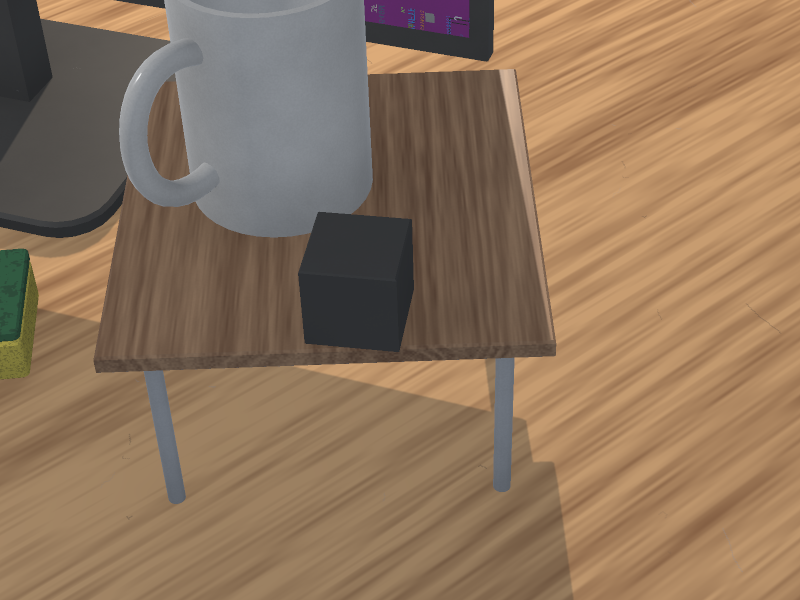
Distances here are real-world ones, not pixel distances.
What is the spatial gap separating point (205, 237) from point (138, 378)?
10.6 cm

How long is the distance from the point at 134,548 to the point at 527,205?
0.668ft

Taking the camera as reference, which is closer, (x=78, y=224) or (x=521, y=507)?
(x=521, y=507)

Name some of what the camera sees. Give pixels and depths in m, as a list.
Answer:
- cube (357, 281): 0.513 m

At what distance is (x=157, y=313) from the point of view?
55.2 centimetres

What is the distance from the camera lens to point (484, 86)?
0.66 meters

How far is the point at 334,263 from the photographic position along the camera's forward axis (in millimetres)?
518

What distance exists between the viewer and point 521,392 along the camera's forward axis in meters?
0.65

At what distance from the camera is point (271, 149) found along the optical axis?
21.87 inches

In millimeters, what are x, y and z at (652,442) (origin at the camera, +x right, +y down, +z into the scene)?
(104, 59, 626)

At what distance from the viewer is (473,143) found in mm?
625

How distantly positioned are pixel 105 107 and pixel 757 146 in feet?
1.12

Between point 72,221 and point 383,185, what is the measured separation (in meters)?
0.20

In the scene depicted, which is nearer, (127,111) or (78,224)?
(127,111)

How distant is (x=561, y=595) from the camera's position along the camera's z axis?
1.868 ft

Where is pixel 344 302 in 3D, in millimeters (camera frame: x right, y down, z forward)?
(-19, 1, 521)

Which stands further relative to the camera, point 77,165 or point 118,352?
point 77,165

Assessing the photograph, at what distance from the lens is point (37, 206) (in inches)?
29.17
